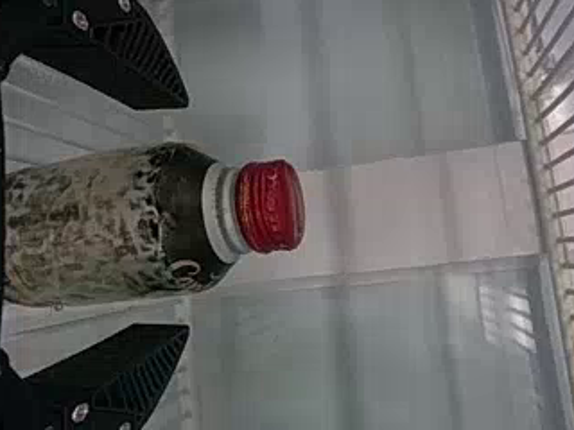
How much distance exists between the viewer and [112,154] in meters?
0.17

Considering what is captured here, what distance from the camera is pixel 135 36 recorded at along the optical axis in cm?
14.2

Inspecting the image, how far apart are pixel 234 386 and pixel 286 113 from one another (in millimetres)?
233

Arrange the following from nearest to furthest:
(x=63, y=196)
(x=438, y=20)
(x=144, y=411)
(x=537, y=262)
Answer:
(x=144, y=411)
(x=63, y=196)
(x=537, y=262)
(x=438, y=20)

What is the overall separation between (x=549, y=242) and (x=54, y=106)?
320mm

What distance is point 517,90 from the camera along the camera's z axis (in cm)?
27.3

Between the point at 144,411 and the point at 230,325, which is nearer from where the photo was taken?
the point at 144,411

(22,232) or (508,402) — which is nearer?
(22,232)

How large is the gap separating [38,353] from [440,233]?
251mm

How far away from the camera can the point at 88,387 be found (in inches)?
4.58

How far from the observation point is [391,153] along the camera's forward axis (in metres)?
0.31

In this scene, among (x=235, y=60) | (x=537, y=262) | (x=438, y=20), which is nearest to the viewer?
(x=537, y=262)

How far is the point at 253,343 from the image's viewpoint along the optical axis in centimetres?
33.0

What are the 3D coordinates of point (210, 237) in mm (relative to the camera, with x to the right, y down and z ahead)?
(-28, 8, 152)

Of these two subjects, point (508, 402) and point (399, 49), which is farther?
point (399, 49)

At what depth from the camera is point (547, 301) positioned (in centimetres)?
26.3

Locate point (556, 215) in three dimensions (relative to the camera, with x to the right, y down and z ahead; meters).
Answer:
(0.178, 0.001, 0.237)

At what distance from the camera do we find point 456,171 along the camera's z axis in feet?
0.91

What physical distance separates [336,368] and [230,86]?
255mm

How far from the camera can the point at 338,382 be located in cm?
30.8

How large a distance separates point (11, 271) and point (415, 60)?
296mm

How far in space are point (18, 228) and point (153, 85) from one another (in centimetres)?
7.5

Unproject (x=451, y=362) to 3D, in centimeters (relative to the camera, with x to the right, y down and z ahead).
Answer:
(12.5, 11.3, 28.4)
